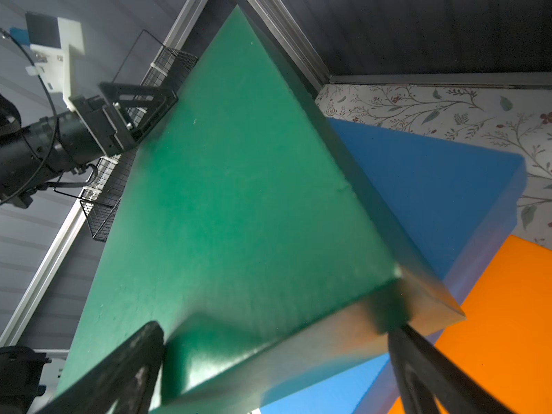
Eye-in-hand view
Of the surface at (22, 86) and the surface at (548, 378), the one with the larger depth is the surface at (22, 86).
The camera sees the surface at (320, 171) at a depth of eight centimetres.
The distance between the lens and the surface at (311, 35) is sixty-one centimetres.
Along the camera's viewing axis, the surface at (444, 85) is forty-four centimetres out.
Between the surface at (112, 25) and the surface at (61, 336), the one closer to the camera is the surface at (112, 25).
